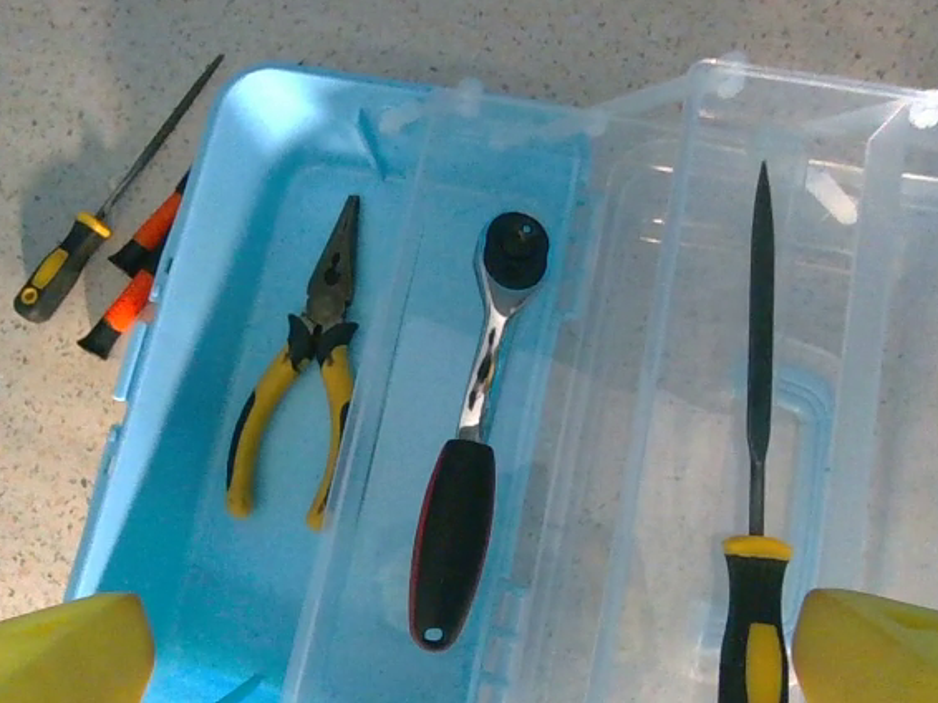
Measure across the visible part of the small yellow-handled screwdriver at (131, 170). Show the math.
Actual size ≈ 16.7 cm
Edges: (24, 318), (210, 62)
Size in the image = √((210 − 24)² + (318 − 62)²) = 316 px
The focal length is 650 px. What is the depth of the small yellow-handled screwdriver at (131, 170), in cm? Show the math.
Distance = focal length × actual size ÷ size in the image = 650 × 16.7 ÷ 316 = 34.4 cm
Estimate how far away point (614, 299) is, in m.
0.311
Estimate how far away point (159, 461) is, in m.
0.267
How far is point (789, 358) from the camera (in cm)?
30.0
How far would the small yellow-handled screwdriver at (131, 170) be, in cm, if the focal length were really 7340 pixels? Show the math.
Distance = focal length × actual size ÷ size in the image = 7340 × 16.7 ÷ 316 = 387.9 cm
